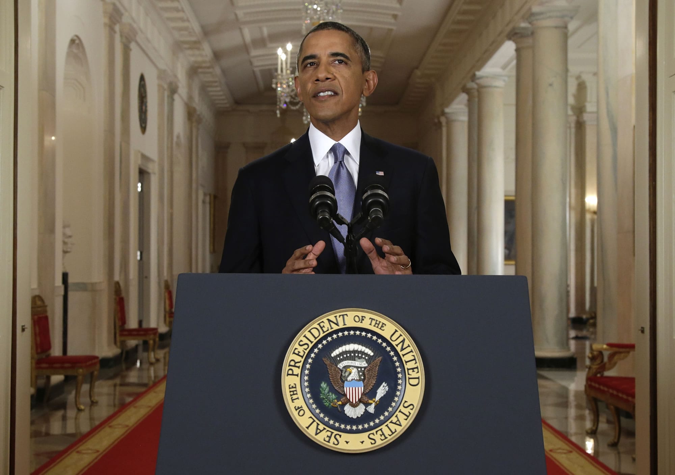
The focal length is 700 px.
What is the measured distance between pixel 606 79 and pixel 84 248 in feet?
22.1

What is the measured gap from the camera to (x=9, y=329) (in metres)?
3.26

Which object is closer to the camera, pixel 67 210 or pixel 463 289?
pixel 463 289

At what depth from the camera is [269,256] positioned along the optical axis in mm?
1982

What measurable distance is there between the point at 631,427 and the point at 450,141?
11.1 meters

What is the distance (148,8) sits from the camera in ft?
39.6

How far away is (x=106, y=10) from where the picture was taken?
386 inches

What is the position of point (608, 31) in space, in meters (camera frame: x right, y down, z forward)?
(2.97, -2.26, 7.70)

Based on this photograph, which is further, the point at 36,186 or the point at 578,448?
the point at 36,186

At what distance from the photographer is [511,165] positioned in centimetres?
1786

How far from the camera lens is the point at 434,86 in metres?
18.0

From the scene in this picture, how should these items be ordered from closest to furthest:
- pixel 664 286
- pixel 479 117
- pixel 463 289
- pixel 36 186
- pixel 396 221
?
pixel 463 289 < pixel 396 221 < pixel 664 286 < pixel 36 186 < pixel 479 117

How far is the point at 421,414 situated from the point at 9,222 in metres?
2.60

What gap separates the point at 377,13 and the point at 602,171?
738 centimetres

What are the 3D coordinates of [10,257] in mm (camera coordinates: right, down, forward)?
(-1518, 95, 3256)

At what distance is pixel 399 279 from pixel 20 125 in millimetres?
2675

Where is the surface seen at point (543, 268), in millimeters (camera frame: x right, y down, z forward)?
(2803, 424, 9531)

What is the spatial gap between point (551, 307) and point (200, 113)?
37.8 ft

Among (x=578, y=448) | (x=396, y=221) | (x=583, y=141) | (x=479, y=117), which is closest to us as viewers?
(x=396, y=221)

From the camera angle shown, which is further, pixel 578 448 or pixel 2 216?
pixel 578 448

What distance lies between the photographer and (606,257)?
771 centimetres

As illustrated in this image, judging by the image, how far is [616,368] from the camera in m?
7.76

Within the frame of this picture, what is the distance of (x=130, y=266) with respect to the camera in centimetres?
1092
